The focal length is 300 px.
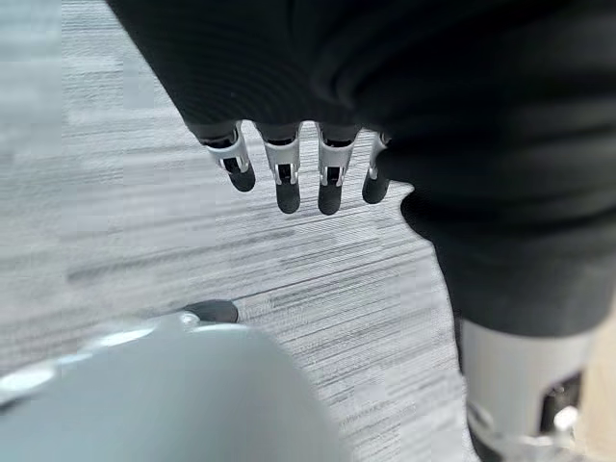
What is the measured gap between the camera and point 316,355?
557 millimetres

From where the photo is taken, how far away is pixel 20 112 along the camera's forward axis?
438 mm

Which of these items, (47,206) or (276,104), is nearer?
(276,104)

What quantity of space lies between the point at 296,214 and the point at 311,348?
252 mm

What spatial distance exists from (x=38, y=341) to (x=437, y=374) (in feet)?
2.31

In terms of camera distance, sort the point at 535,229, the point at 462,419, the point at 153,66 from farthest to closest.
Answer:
the point at 462,419 → the point at 153,66 → the point at 535,229

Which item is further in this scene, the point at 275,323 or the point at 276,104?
the point at 275,323

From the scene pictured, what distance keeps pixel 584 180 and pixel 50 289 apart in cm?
57.5

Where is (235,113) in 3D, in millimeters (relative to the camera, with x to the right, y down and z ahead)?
(-22, -38, 85)

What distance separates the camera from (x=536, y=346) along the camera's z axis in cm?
6.0

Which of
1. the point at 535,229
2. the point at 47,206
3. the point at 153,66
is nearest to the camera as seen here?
the point at 535,229

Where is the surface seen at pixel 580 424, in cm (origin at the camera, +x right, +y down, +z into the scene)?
(57.6, 38.2, 64.6)

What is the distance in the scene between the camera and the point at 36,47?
1.483ft

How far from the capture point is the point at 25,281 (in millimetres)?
424

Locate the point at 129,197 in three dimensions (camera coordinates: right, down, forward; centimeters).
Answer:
(-29.2, -8.0, 47.8)

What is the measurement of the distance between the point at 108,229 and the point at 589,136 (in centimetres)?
55.2

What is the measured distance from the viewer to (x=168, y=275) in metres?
0.48

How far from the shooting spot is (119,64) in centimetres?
49.1

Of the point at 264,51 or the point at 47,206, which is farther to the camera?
the point at 47,206

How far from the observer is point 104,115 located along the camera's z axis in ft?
1.56

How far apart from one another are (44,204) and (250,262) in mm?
308

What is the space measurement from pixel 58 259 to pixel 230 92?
0.51 meters

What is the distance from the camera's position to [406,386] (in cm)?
62.1
